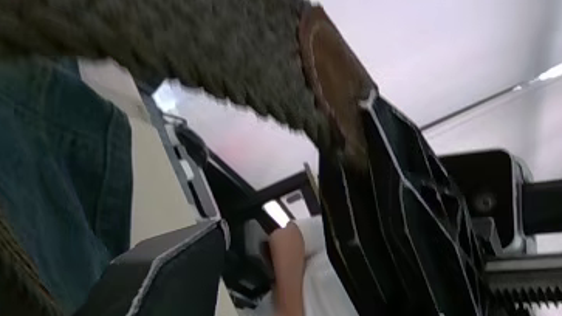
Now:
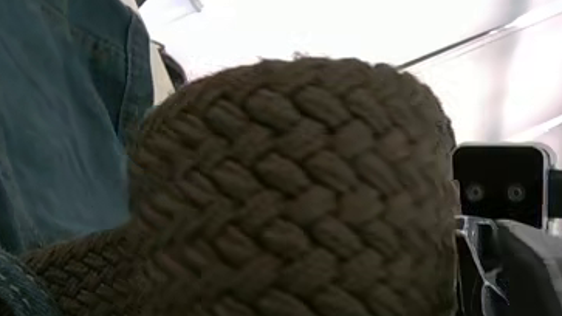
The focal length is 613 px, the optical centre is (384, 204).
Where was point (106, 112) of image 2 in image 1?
[81, 207]
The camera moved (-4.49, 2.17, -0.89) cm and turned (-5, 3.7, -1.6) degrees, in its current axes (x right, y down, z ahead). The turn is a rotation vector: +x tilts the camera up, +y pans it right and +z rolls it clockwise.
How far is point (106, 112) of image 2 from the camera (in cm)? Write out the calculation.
In image 1: (81, 207)
Lens distortion: small
With the camera's turn undone = (81, 207) rotated by (5, -3.7, 1.6) degrees = (29, 143)
Shift in x = 29 - 106 = -77 px
Pixels from centre = 29 - 384 = -355 px
Depth = (focal length * move right - pixels from centre * move ahead) / shift = (613 * (-4.49) - (-355) * (-0.89)) / (-77) = (-2752.37 - 315.95) / (-77) = -3068.32 / (-77) = 39.8 cm
